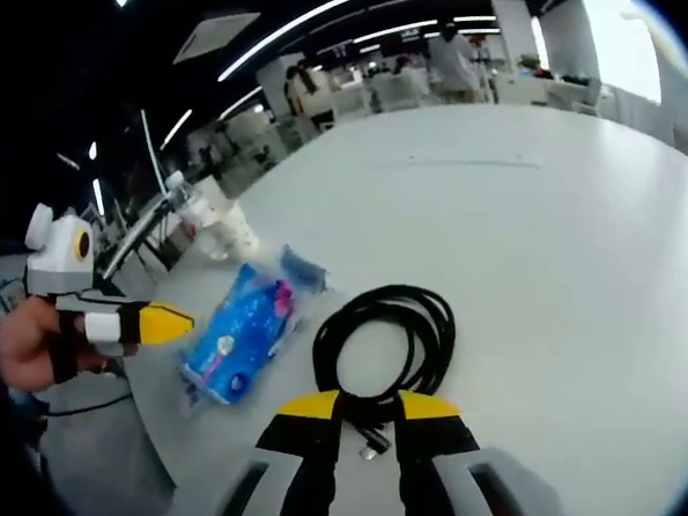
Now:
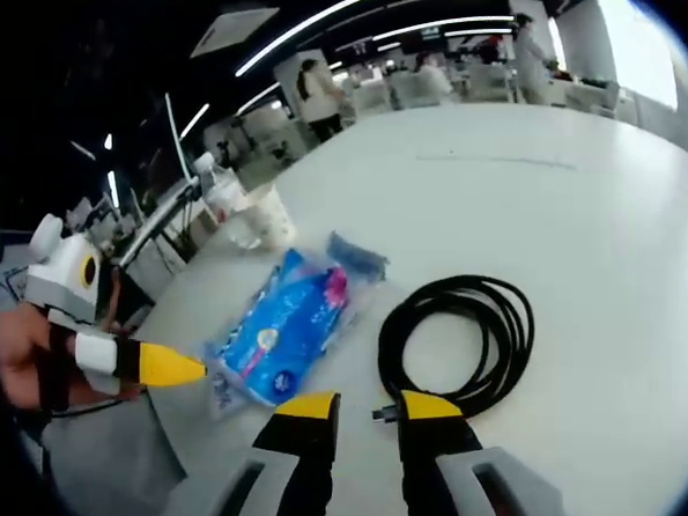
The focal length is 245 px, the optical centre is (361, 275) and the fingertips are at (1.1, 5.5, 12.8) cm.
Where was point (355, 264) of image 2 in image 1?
[301, 276]
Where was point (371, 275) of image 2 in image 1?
[314, 286]
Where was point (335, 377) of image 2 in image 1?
[281, 379]
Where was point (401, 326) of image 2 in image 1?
[337, 333]
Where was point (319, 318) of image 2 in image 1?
[268, 326]
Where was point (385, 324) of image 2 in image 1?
[320, 332]
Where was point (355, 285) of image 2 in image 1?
[301, 295]
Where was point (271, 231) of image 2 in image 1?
[236, 245]
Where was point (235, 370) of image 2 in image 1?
[198, 373]
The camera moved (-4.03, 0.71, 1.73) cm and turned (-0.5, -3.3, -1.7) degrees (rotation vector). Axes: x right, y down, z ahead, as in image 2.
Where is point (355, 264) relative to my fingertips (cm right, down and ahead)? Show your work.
Match in image 1: (301, 276)
Lens distortion: small
With the camera's turn undone = (301, 276) rotated by (0.5, 3.3, 1.7) degrees = (316, 272)
Shift in x = 316 - 355 = -39 px
Pixels from centre = 316 - 361 = -45 px
Depth = (focal length * move right - pixels from centre * move ahead) / shift = (245 * (-4.03) - (-45) * 1.73) / (-39) = (-987.35 - (-77.85)) / (-39) = -909.5 / (-39) = 23.3 cm
Right of the camera = (x - centre x) * depth / focal length = (355 - 361) * 23.3 / 245 = -0.6 cm
Down from the camera = (y - centre y) * depth / focal length = (264 - 275) * 23.3 / 245 = -1.0 cm
From the fingertips = (right, down, depth) - fingertips = (-0.6, -1.0, 23.3) - (1.1, 5.5, 12.8) = (-1.7, -6.5, 10.5) cm
Would the fingertips close on that exact spot? no
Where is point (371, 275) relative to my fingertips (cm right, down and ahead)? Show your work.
Match in image 1: (314, 286)
Lens distortion: small
With the camera's turn undone = (314, 286) rotated by (0.5, 3.3, 1.7) degrees = (328, 283)
Shift in x = 328 - 371 = -43 px
Pixels from centre = 328 - 361 = -33 px
Depth = (focal length * move right - pixels from centre * move ahead) / shift = (245 * (-4.03) - (-33) * 1.73) / (-43) = (-987.35 - (-57.09)) / (-43) = -930.26 / (-43) = 21.6 cm
Right of the camera = (x - centre x) * depth / focal length = (371 - 361) * 21.6 / 245 = 0.9 cm
Down from the camera = (y - centre y) * depth / focal length = (275 - 275) * 21.6 / 245 = 0.0 cm
From the fingertips = (right, down, depth) - fingertips = (0.9, 0.0, 21.6) - (1.1, 5.5, 12.8) = (-0.2, -5.5, 8.8) cm
Would the fingertips close on that exact spot? no
